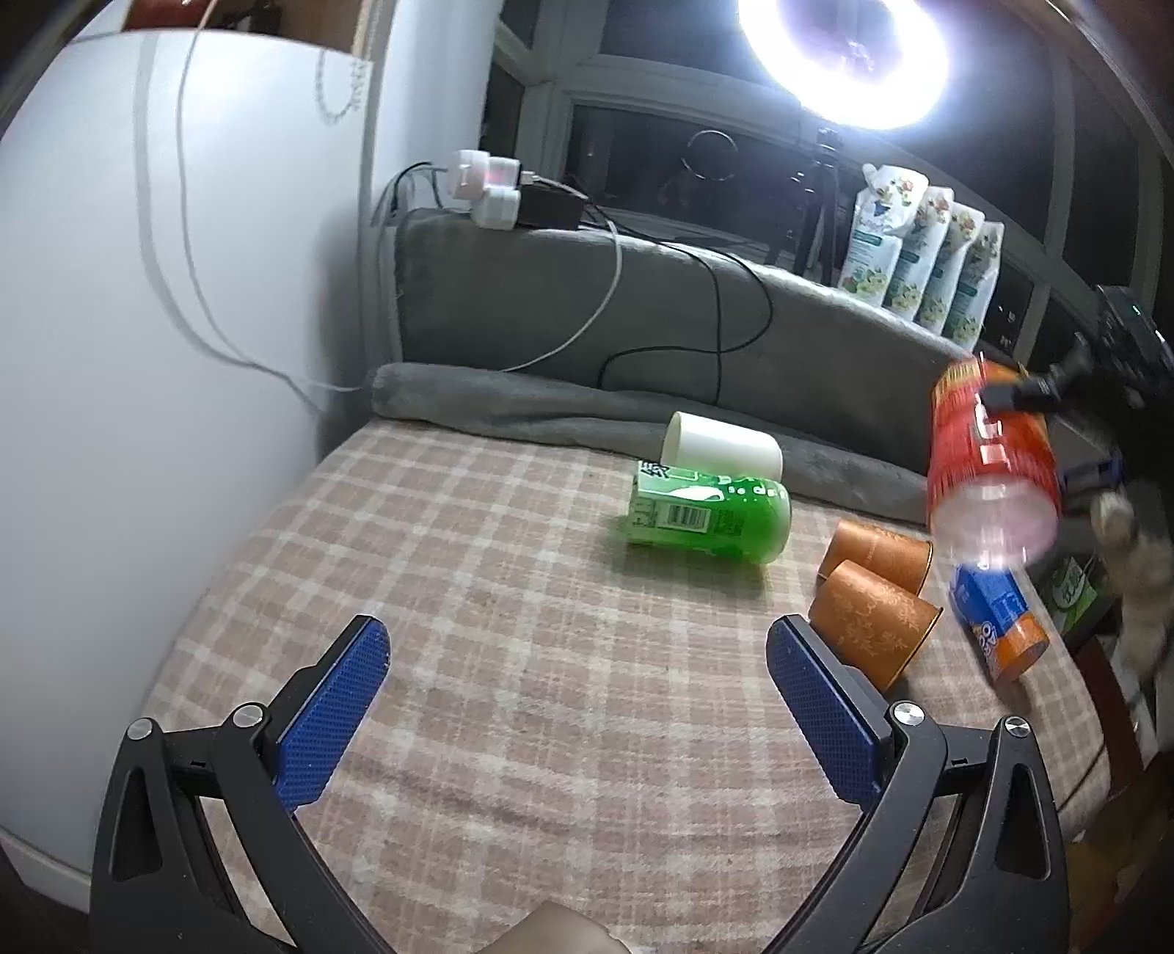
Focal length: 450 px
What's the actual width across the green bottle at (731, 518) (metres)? about 0.055 metres
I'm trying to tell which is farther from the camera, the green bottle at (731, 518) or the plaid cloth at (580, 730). the green bottle
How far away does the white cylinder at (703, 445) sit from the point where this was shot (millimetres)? about 352 millimetres
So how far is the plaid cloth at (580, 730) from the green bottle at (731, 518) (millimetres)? about 175 millimetres
